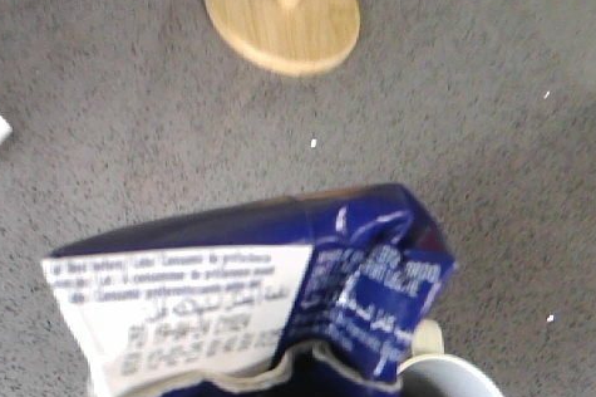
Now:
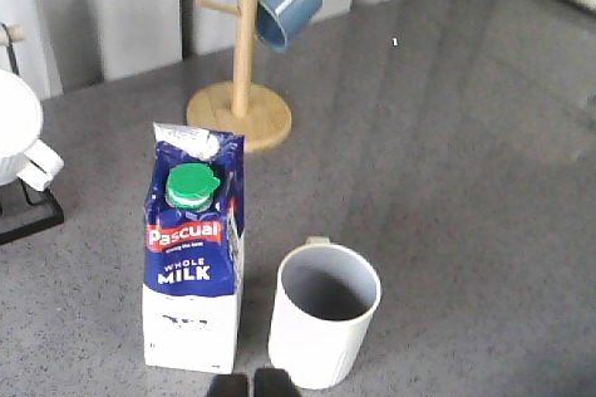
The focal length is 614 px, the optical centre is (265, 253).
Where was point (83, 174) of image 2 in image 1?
[30, 72]
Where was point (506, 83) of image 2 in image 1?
out of view
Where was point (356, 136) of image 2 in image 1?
[440, 70]
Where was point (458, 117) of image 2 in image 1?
[570, 62]
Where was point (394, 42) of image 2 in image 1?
out of view
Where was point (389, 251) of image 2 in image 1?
[470, 282]
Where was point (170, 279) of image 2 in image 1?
out of view
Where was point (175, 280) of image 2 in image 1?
out of view
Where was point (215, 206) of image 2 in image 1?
out of view
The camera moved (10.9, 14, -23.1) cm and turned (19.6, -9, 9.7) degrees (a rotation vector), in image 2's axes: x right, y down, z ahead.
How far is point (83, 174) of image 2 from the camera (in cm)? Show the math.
Match in image 1: (30, 72)
Lens distortion: small
With the camera's turn undone = (30, 72) rotated by (-19.6, 9, -9.7) degrees = (133, 321)
Disparity in y = 321 - 174 = 147 px
Pixels from centre = 321 - 253 = 68 px
Depth = (focal length × move down - pixels from centre × move ahead) / disparity = (614 × 14 - 68 × (-23.1)) / 147 = (8596 - (-1570.8)) / 147 = 10166.8 / 147 = 69.2 cm
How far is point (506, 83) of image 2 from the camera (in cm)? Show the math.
Match in image 1: out of view, so can't triangulate
Estimated depth ≈ 85.0 cm
